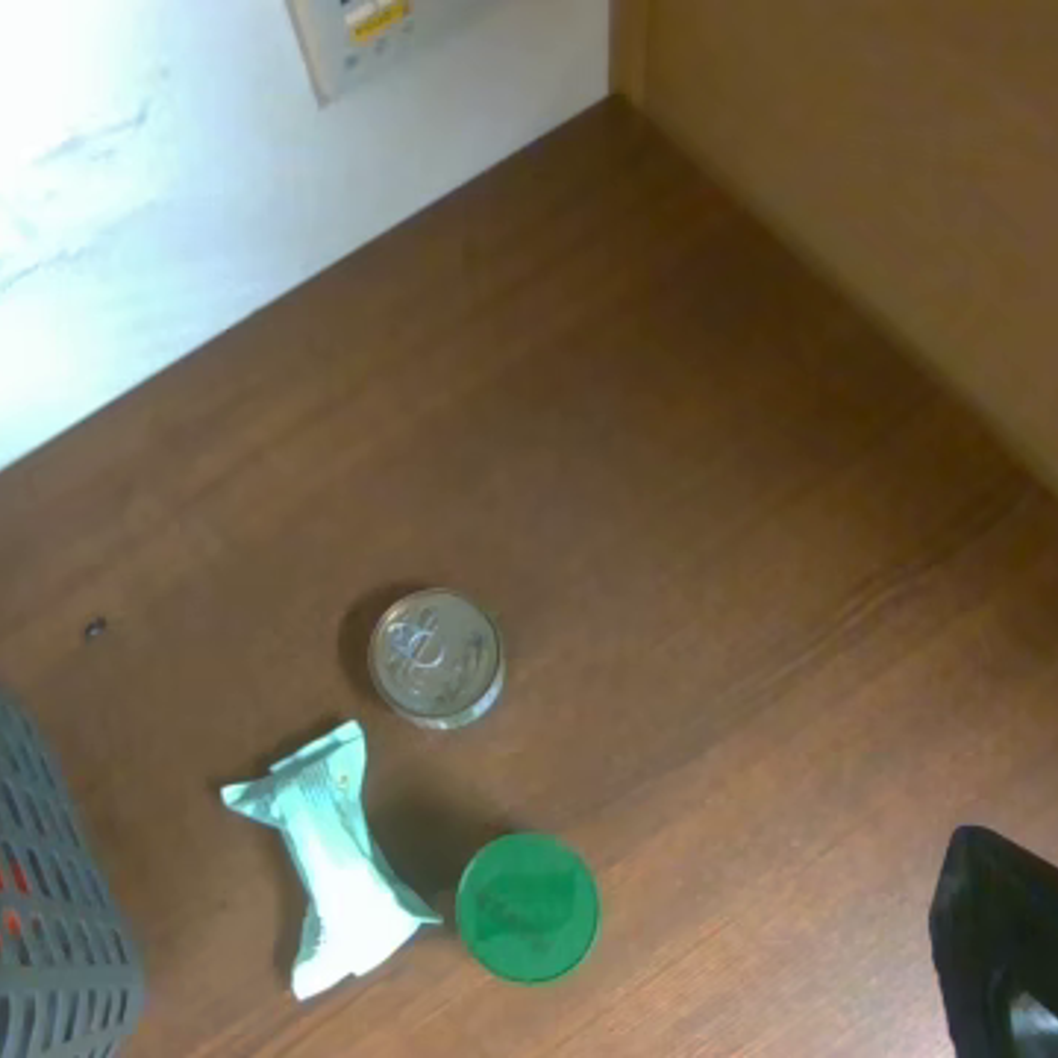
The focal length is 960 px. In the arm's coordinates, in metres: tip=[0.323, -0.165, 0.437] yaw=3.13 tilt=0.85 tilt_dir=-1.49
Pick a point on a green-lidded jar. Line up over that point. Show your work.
Green-lidded jar: at (530, 886)
Spot straight below the gripper: (544, 929)
Offset right in the image ≈ -0.006 m
Offset up in the image ≈ 0.018 m
Image right, in the arm's axes = (cos(yaw), sin(yaw)) = (cos(3.13), sin(3.13)) = (-1.000, 0.012)
Image up, in the arm's axes = (-sin(yaw), cos(yaw)) = (-0.012, -1.000)
Move = offset right × image right + offset up × image up = -0.006 × (-1.000, 0.012) + 0.018 × (-0.012, -1.000) = (0.006, -0.018) m
New position = tip + move = (0.323, -0.165) + (0.006, -0.018) = (0.329, -0.183) m
Distance to move = √(0.006² + (-0.018)²) = 0.019 m
Lined up before moving (within 0.02 m)? 0.019 < 0.02, so yes
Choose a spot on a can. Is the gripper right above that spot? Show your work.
Can: at (439, 659)
Spot straight below the gripper: (544, 929)
Offset right in the image ≈ -0.056 m
Offset up in the image ≈ 0.140 m
Image right, in the arm's axes = (cos(yaw), sin(yaw)) = (cos(3.13), sin(3.13)) = (-1.000, 0.012)
Image up, in the arm's axes = (-sin(yaw), cos(yaw)) = (-0.012, -1.000)
Move = offset right × image right + offset up × image up = -0.056 × (-1.000, 0.012) + 0.140 × (-0.012, -1.000) = (0.054, -0.141) m
New position = tip + move = (0.323, -0.165) + (0.054, -0.141) = (0.377, -0.306) m
Distance to move = √(0.054² + (-0.141)²) = 0.151 m
Lined up (within 0.02 m)? 0.151 ≥ 0.02, so no
